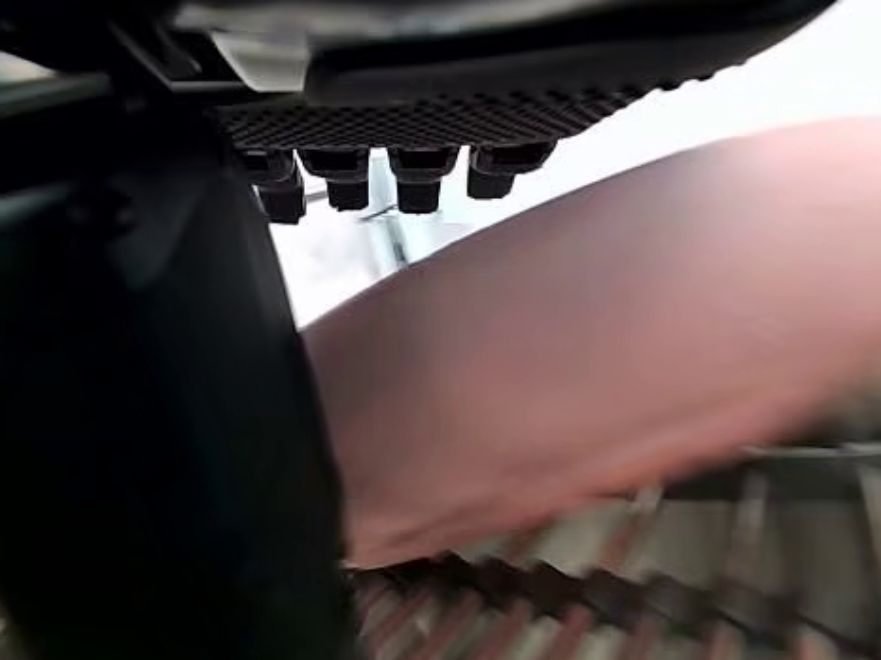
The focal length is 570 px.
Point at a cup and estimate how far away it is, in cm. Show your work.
Location: (615, 328)
Opposite edges: (587, 188), (682, 471)
Size in the image = √((682 − 587)² + (471 − 188)²) = 299 px
Physical size ≈ 4.4 cm
Distance = focal length × physical size / size in the image = 570 × 4.4 / 299 = 8.4 cm
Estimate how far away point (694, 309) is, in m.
0.080
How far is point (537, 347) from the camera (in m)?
0.080
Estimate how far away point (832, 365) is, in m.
0.088
